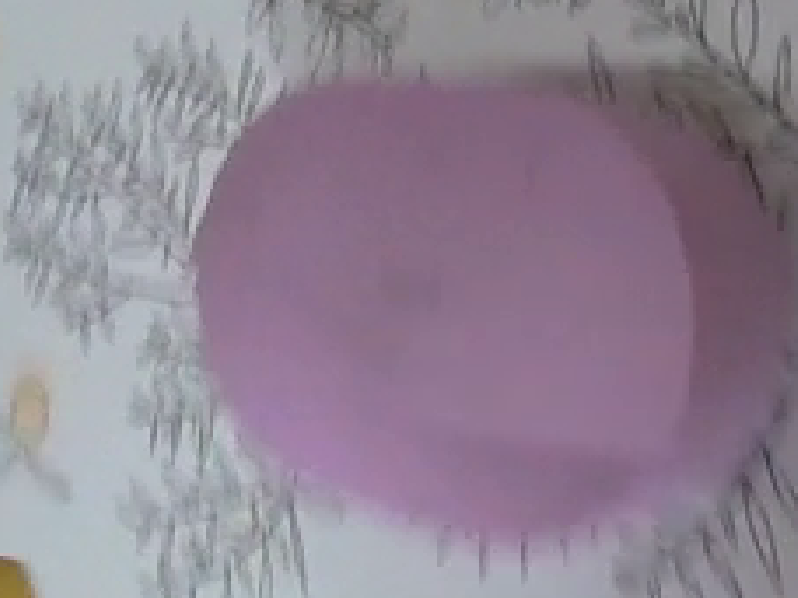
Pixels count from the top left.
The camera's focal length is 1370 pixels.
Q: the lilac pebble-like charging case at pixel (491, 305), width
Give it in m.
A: approx. 0.039m
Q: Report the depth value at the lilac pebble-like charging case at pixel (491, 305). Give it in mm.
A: approx. 115mm
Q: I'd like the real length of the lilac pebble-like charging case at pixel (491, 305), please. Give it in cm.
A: approx. 6.0cm
